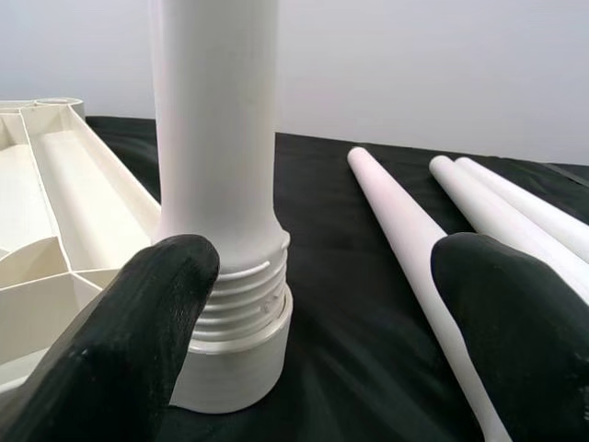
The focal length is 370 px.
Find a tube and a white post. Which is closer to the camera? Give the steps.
Tube: pixel (401, 218), depth: about 23.9 cm
White post: pixel (213, 50), depth: about 9.1 cm
Depths: 9.1 < 23.9
Answer: white post
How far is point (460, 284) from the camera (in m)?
0.086
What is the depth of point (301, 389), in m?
0.144
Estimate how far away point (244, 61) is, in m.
0.095
